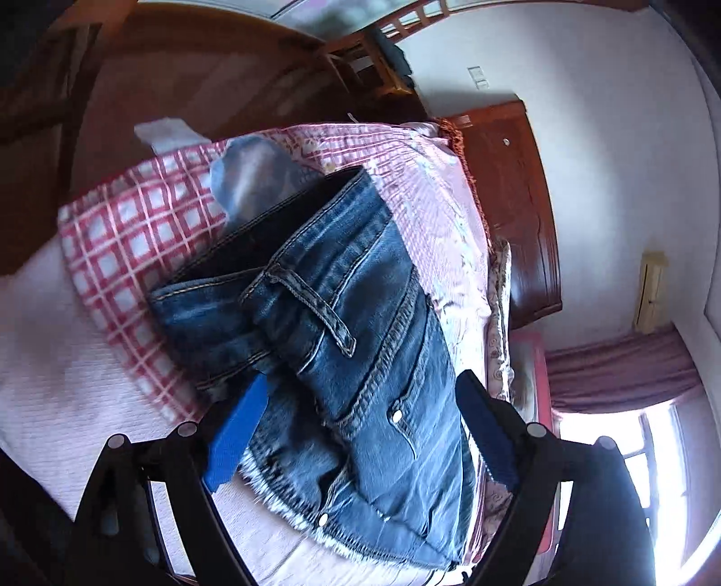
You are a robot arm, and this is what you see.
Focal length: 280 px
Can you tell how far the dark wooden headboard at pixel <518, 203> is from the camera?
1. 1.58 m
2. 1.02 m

1

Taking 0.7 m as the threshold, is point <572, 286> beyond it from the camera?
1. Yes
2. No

1

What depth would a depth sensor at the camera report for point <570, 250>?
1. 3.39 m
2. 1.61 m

2

